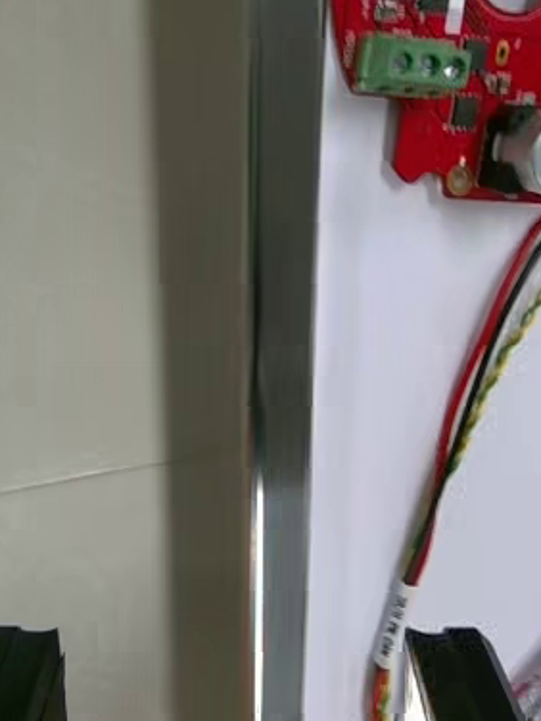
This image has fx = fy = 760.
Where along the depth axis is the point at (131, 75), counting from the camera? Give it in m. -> 0.127 m.
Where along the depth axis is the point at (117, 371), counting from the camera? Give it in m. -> 0.147 m.
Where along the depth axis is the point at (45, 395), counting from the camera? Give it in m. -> 0.142 m.
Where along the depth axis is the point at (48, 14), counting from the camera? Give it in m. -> 0.118 m.
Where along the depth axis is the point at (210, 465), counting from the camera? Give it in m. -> 0.164 m.
